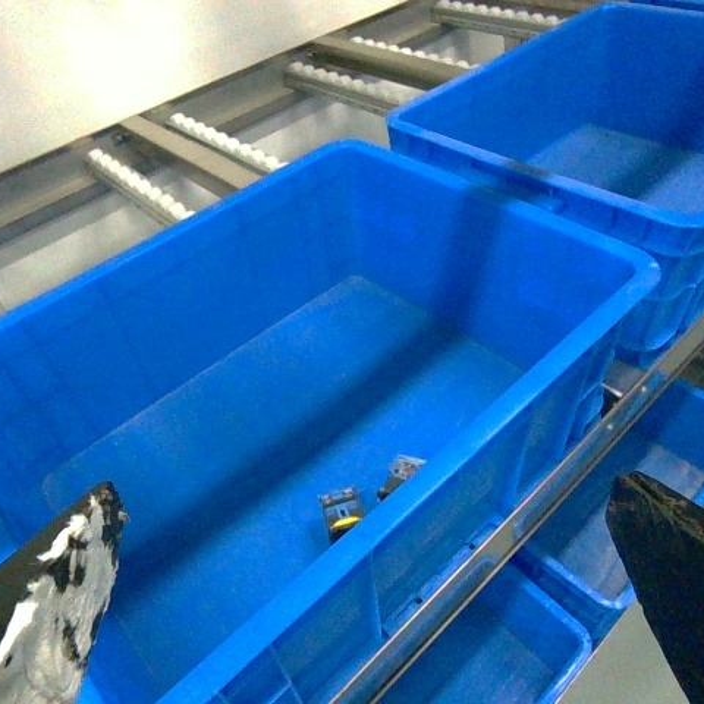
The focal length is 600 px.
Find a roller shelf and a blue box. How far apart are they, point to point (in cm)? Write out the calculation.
Roller shelf: at (131, 175), depth ~ 94.9 cm
Blue box: at (275, 220), depth ~ 55.4 cm
Gap across the image ~ 31.3 cm
Depth gap = 94.9 - 55.4 = 39.5 cm
Distance = sqrt(gap across the image**2 + depth gap**2) = sqrt(31.3**2 + 39.5**2) = 50.4 cm
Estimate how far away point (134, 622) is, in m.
0.432
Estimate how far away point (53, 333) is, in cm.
45.7
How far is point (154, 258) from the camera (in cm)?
48.5
